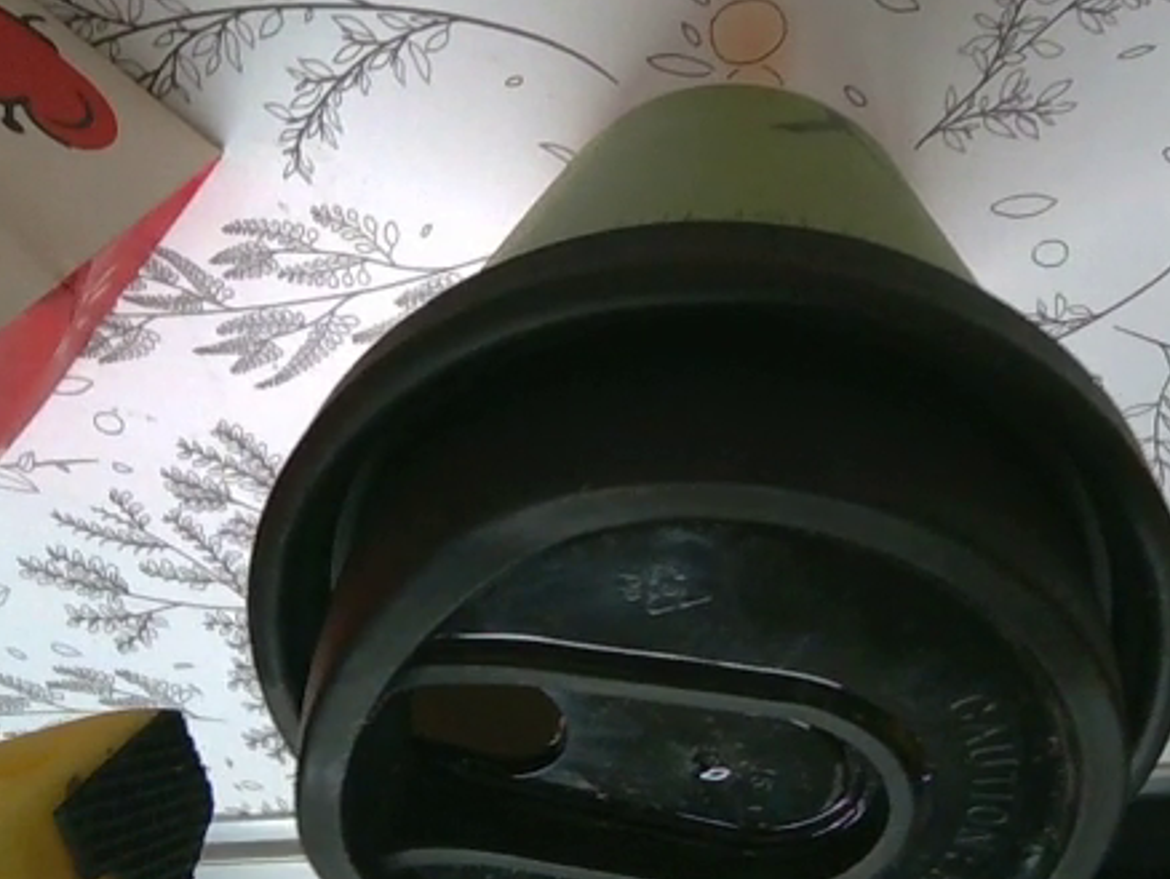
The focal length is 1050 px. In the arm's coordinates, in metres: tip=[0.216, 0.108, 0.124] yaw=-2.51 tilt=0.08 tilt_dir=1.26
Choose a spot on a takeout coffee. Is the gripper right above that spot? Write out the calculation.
Takeout coffee: pixel (722, 597)
Going straight down, the gripper lands at: (715, 749)
Gap right in the picture ≈ 0.001 m
Gap up in the picture ≈ 0.020 m
Picture right, in the arm's axes = (cos(yaw), sin(yaw)) = (cos(-2.51), sin(-2.51)) = (-0.807, -0.590)
Picture up, in the arm's axes = (-sin(yaw), cos(yaw)) = (0.590, -0.807)
Move = gap right * picture right + gap up * picture up = 0.001 * (-0.807, -0.590) + 0.020 * (0.590, -0.807) = (0.011, -0.017) m
Target = tip + move = (0.216, 0.108) + (0.011, -0.017) = (0.227, 0.091) m
Distance to move = sqrt(0.011^2 + (-0.017)^2) = 0.02025 m
Lined up (within 0.02 m)? 0.02025 >= 0.02, so no
